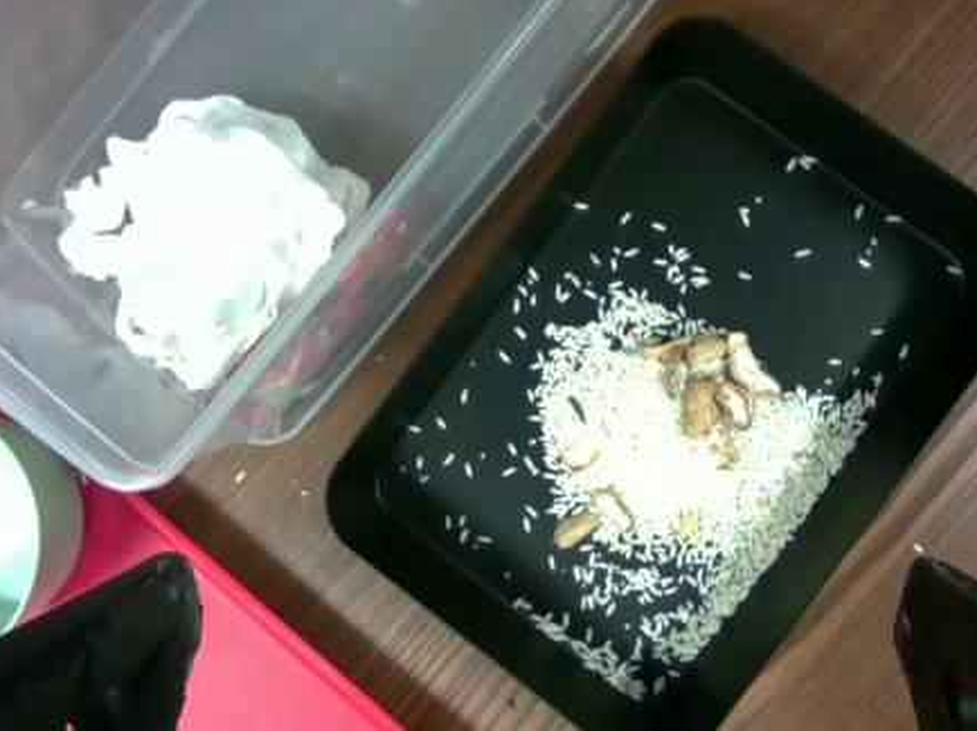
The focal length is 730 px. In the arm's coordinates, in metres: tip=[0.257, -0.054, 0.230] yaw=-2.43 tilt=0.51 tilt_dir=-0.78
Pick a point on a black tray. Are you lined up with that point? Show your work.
Black tray: at (716, 113)
Going straight down, the gripper lands at: (572, 444)
Offset right in the picture ≈ 0.066 m
Offset up in the picture ≈ 0.152 m
Picture right, in the arm's axes = (cos(yaw), sin(yaw)) = (cos(-2.43), sin(-2.43)) = (-0.757, -0.653)
Picture up, in the arm's axes = (-sin(yaw), cos(yaw)) = (0.653, -0.757)
Move = offset right × picture right + offset up × picture up = 0.066 × (-0.757, -0.653) + 0.152 × (0.653, -0.757) = (0.049, -0.158) m
Target = tip + move = (0.257, -0.054) + (0.049, -0.158) = (0.306, -0.212) m
Length of the move = √(0.049² + (-0.158)²) = 0.165 m
Lined up (within 0.02 m)? 0.165 ≥ 0.02, so no
